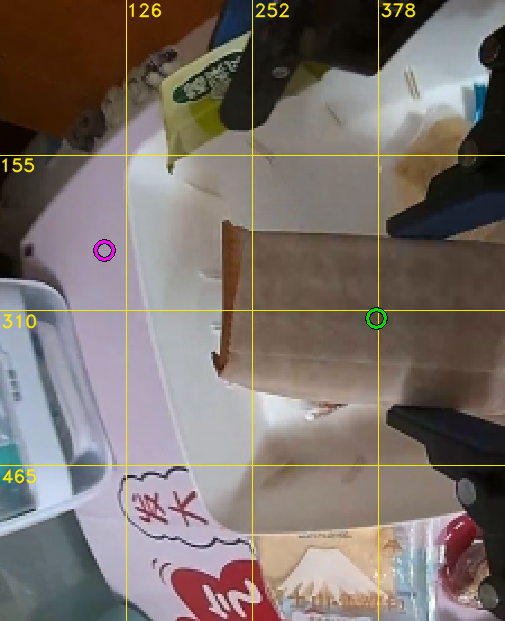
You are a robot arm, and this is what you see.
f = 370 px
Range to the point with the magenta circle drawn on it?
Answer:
Close to 14.9 inches.
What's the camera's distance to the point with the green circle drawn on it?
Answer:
The point with the green circle drawn on it sits about 4.2 inches away.
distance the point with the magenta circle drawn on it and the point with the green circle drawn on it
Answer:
Straight line: 13.5 inches.
